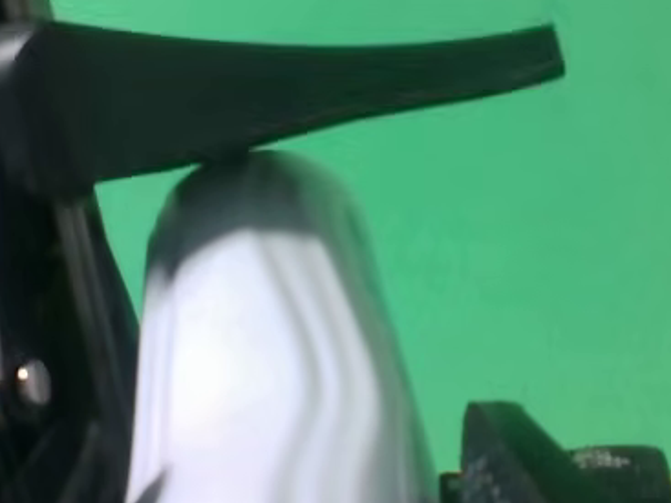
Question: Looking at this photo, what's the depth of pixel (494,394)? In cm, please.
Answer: 34.9 centimetres

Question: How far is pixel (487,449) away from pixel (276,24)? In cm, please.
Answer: 38.0 centimetres

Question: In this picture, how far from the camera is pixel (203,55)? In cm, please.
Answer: 13.7 centimetres

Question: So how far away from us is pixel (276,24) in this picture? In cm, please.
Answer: 46.7 centimetres

